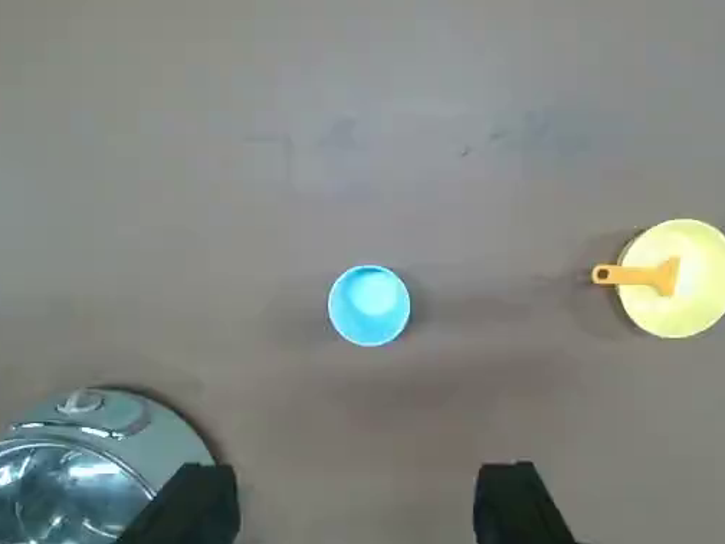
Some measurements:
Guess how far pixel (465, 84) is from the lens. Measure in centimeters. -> 56.6cm
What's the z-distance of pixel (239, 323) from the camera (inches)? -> 24.3in
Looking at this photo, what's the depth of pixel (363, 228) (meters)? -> 0.592m
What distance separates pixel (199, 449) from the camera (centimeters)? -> 61.1cm
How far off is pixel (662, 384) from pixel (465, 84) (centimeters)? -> 38.9cm
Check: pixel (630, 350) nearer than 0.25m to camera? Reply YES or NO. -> NO
